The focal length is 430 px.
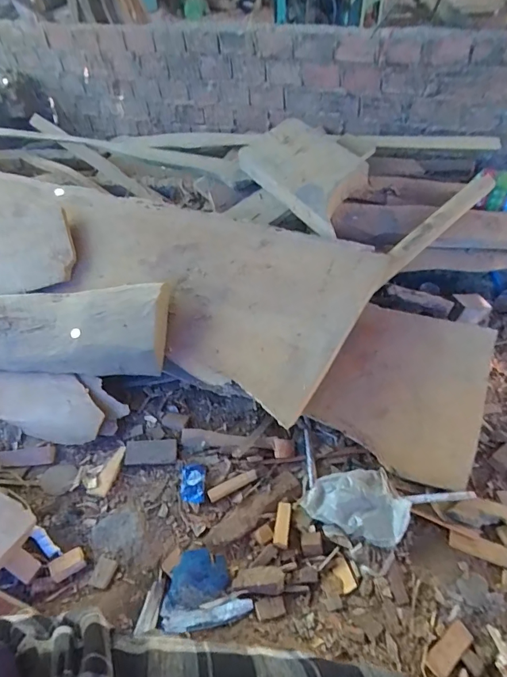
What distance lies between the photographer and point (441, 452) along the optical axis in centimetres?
109.7

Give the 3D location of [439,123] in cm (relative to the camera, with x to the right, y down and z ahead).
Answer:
(77.8, -90.0, 183.3)

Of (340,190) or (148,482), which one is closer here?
(148,482)

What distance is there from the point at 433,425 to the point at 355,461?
225 millimetres

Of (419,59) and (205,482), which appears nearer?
(205,482)

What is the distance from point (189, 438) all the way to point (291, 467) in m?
0.297

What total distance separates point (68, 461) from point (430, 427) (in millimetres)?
998

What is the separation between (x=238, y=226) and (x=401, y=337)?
0.663 m

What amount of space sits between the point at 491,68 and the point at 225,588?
2.025m

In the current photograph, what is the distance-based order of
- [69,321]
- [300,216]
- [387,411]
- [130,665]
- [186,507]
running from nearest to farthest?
[130,665] → [186,507] → [387,411] → [69,321] → [300,216]

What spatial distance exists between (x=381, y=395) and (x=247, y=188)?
1.006 meters

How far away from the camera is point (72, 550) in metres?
1.024

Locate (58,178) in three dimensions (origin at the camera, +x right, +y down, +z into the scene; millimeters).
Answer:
(-1007, -824, 2179)

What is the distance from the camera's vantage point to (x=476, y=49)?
1664 mm

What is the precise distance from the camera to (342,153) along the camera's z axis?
1.646m

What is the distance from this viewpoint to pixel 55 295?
4.642 ft

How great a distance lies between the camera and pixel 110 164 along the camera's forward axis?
2.219m

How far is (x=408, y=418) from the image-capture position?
116.7 centimetres

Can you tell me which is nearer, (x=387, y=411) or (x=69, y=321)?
(x=387, y=411)

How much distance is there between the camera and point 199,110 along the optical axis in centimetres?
220.2

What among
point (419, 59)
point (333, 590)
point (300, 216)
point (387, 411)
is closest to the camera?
point (333, 590)

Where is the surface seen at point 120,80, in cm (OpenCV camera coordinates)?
(-70.0, -135.1, 222.9)

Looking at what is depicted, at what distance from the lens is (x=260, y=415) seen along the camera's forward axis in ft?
4.198
